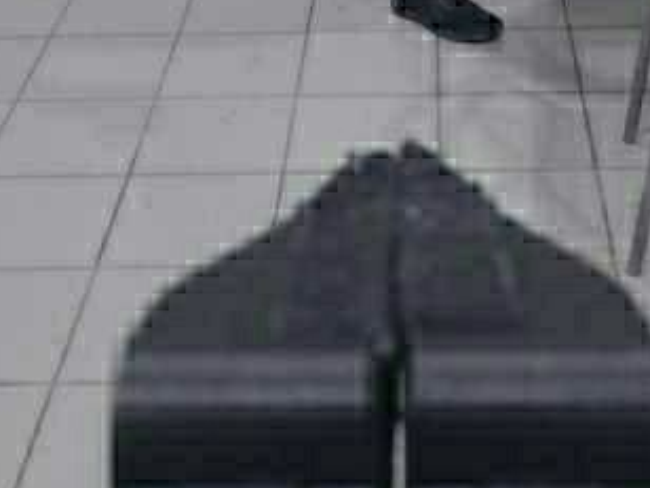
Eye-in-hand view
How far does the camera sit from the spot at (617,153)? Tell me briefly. 7.8 ft.
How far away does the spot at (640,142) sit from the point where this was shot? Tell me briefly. Estimated at 7.9 ft.
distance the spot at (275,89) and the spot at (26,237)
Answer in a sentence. They're about 1.9 ft apart.
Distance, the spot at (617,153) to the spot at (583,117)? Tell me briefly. Looks like 0.5 ft.
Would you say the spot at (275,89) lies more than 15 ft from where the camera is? Nope
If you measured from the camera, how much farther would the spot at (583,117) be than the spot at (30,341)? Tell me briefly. Looks like 1.3 ft.
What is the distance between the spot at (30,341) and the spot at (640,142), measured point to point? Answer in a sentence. My estimate is 3.6 ft.
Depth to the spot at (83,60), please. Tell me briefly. About 9.2 ft from the camera.
